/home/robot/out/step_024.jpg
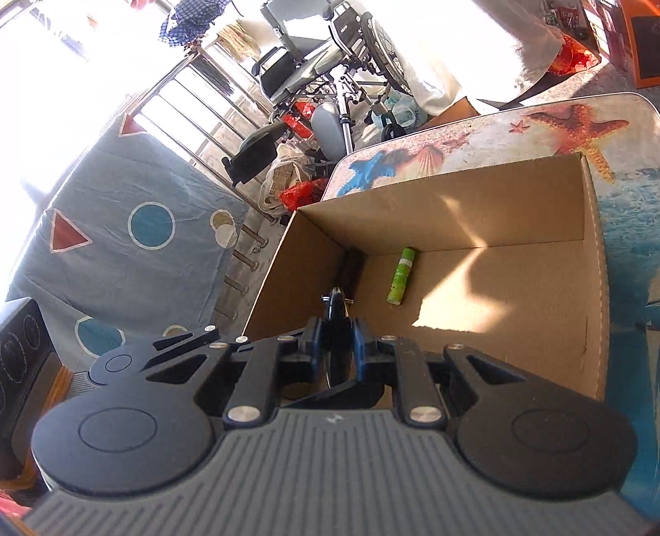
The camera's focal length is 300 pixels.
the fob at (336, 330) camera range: 13.9 cm
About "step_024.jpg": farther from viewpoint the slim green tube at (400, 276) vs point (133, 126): point (133, 126)
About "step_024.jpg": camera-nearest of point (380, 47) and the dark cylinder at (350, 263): the dark cylinder at (350, 263)
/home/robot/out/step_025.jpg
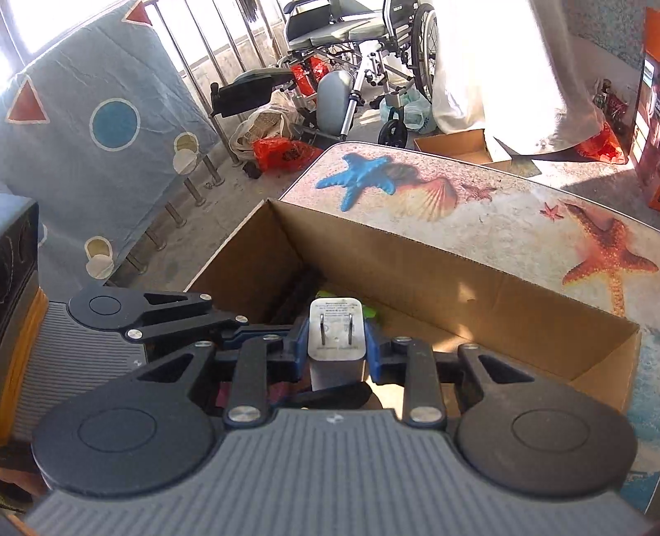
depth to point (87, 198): 90.6 cm
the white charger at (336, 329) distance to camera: 13.5 cm
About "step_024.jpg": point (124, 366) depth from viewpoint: 13.7 cm
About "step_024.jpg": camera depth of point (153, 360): 14.6 cm
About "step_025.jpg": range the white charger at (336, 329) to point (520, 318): 13.8 cm
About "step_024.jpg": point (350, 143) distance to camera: 101.5 cm
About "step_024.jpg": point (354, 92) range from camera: 107.4 cm
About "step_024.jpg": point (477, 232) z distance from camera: 29.4 cm
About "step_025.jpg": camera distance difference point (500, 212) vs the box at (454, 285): 13.0 cm
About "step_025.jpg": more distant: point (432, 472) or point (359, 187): point (359, 187)
